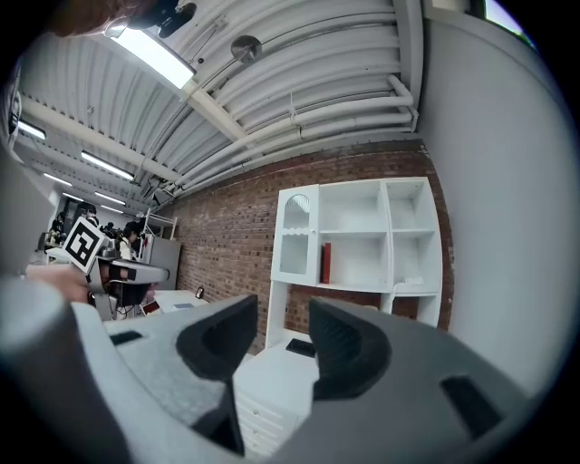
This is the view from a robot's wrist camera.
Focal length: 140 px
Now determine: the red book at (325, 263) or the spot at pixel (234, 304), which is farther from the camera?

the red book at (325, 263)

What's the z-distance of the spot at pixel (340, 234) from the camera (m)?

about 0.823 m

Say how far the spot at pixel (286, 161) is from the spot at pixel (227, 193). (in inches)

about 37.3 in

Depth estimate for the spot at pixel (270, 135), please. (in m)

about 1.217 m

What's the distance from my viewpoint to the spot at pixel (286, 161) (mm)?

about 1529 mm

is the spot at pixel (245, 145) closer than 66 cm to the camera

no

